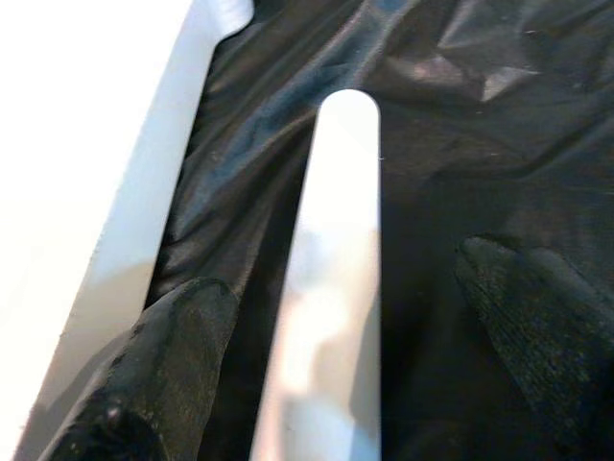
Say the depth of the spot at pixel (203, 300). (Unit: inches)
3.2 in.

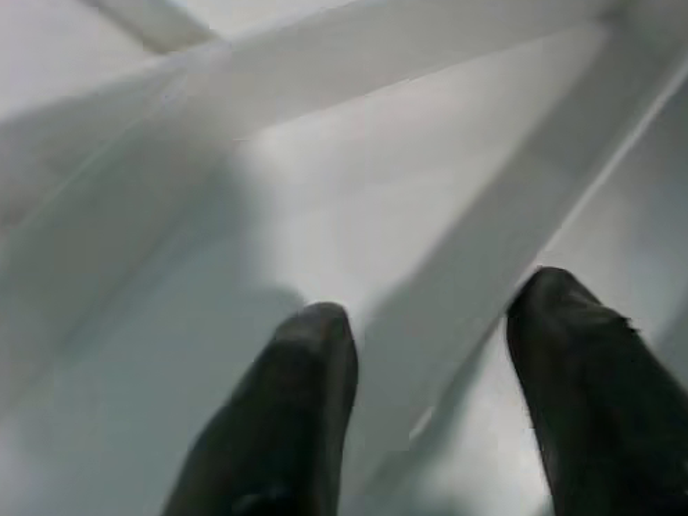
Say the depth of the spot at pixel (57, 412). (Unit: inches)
5.3 in.

